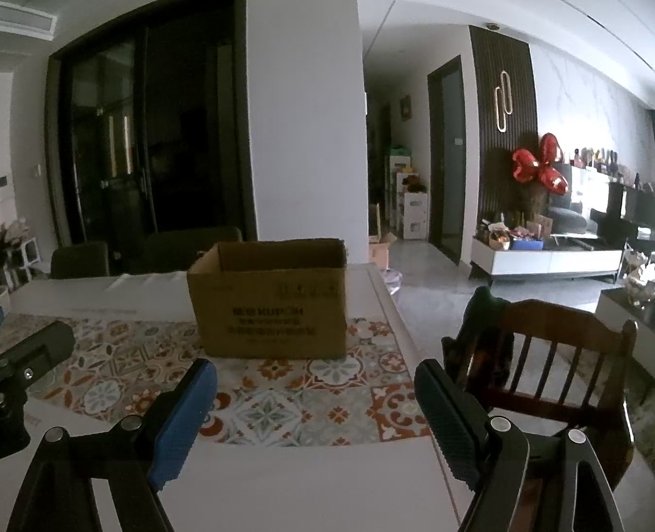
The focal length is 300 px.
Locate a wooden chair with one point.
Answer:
[553,357]

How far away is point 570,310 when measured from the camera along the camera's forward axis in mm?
400

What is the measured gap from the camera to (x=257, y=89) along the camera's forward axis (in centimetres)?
131.6

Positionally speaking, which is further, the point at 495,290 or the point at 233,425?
the point at 495,290

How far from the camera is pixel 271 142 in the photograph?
4.664 feet

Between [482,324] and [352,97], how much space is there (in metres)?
1.31

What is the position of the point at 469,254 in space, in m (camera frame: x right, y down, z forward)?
(1.299, -0.111, 2.533)

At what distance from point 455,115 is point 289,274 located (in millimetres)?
3121

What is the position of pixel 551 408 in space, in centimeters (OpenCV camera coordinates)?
(43.1, 26.4, 40.5)

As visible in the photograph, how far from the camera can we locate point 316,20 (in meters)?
1.19

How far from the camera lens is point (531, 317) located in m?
0.44

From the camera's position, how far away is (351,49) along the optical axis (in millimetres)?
1262

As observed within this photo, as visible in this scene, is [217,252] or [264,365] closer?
[264,365]

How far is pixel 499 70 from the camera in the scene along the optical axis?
1866mm

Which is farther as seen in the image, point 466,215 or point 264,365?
point 466,215

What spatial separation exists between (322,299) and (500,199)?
2505mm

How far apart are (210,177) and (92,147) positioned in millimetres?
936

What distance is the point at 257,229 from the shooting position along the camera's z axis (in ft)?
5.18
